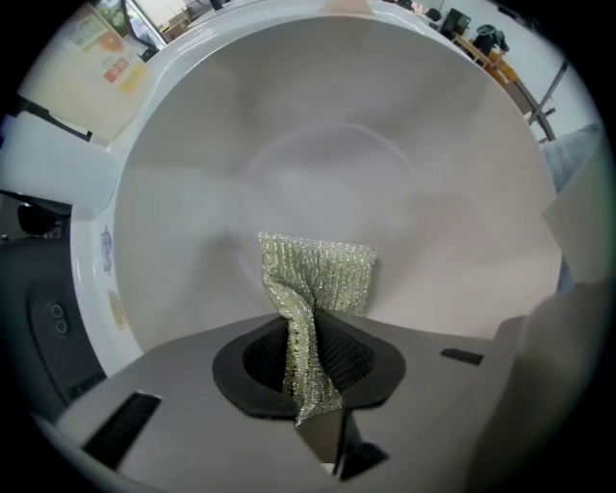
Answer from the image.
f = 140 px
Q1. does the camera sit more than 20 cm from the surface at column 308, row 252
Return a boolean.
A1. false

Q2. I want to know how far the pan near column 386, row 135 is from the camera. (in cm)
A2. The pan near column 386, row 135 sits about 12 cm away.

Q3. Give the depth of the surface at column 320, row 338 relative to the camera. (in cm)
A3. Around 9 cm.

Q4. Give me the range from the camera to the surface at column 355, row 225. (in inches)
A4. 5 in, roughly.

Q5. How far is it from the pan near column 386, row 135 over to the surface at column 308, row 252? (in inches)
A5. Straight line: 6 in.

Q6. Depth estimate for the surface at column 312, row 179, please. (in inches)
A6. That's 5 in.

